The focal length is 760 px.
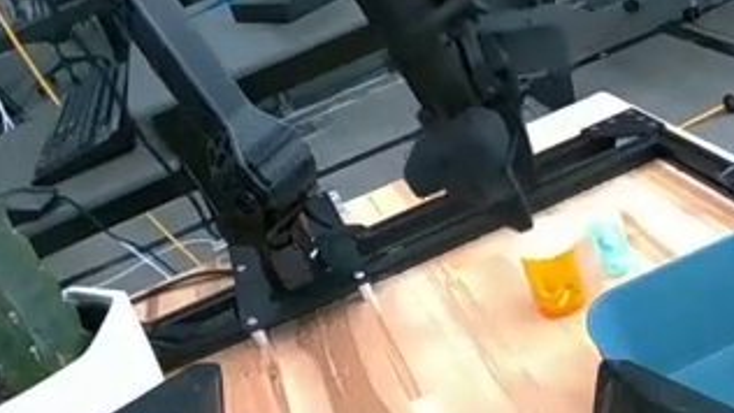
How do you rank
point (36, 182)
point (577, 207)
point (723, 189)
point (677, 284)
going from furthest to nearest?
point (36, 182) > point (577, 207) > point (723, 189) > point (677, 284)

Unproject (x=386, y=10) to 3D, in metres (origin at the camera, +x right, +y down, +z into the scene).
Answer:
(0.011, -0.117, 0.464)

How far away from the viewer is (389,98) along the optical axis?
3542 mm

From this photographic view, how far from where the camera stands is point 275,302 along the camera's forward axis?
693mm

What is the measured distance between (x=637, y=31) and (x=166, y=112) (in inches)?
108.80

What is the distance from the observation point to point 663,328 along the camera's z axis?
47.4 cm

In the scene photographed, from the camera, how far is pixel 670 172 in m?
0.70

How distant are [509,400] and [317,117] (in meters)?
3.16

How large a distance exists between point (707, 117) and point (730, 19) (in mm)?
882

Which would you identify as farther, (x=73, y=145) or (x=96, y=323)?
(x=73, y=145)

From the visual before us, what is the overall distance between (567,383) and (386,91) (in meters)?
3.16

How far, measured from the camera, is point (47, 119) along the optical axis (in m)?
1.37

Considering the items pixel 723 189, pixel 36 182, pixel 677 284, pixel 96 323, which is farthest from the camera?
pixel 36 182

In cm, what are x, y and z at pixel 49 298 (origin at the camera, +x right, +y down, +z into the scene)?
(-22.2, 6.4, 51.6)

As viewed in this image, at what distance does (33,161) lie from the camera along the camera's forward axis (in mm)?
1180

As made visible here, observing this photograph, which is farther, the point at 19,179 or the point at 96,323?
the point at 19,179

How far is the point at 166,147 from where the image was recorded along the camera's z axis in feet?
3.46

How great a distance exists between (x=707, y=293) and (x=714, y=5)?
3.27m

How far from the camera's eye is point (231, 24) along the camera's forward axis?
3.996ft

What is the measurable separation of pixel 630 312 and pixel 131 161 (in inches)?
31.20

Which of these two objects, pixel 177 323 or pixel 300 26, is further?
pixel 300 26

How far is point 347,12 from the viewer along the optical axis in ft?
3.56

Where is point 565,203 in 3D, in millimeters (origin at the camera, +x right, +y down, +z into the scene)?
(187, -2, 719)
